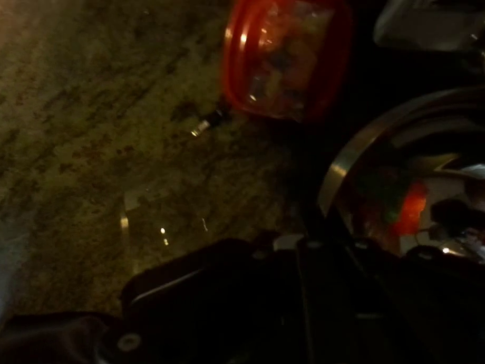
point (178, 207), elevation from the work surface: 0.0 cm
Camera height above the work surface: 45.7 cm
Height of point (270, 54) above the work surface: 2.0 cm
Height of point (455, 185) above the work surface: 33.0 cm
